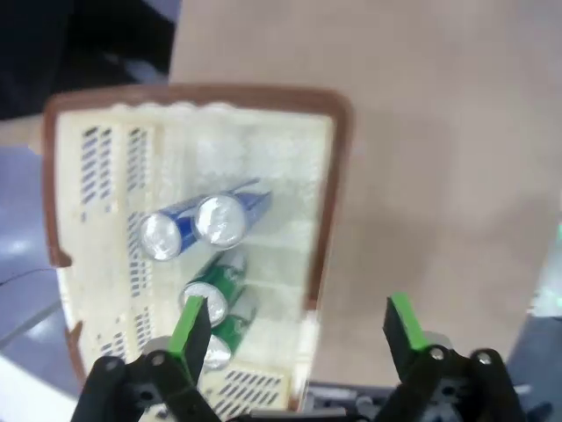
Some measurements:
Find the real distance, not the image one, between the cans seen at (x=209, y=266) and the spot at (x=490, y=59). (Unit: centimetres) approx. 44.7 centimetres
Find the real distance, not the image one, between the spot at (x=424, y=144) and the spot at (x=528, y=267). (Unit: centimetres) approx. 25.8 centimetres
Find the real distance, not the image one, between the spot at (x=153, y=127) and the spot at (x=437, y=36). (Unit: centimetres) approx. 39.2 centimetres
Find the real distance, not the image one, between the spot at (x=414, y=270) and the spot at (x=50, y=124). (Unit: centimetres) approx. 44.8 centimetres
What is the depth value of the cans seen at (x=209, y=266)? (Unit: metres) approx. 0.354 metres
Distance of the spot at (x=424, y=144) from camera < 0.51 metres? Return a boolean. true
